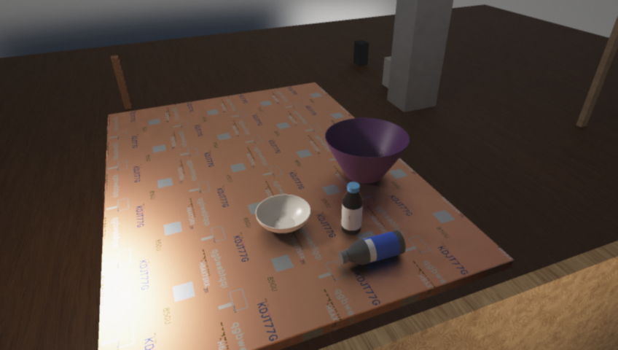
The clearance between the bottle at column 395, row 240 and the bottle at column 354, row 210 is 0.06m.
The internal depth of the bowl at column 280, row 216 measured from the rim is 0.04m.
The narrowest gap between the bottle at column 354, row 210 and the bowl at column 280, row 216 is 0.08m.
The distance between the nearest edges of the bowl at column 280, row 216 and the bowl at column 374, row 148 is 0.17m.
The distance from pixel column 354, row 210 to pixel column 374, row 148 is 0.38m.
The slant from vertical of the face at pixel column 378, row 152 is 29 degrees.
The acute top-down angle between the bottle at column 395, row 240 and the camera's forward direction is 71 degrees.
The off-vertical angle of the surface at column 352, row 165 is 26 degrees.
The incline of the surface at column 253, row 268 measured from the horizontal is 0 degrees.
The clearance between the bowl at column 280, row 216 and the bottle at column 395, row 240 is 0.13m.
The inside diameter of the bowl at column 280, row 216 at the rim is 0.14m.
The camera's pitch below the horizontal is 33 degrees.
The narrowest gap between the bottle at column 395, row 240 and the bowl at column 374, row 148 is 0.22m.
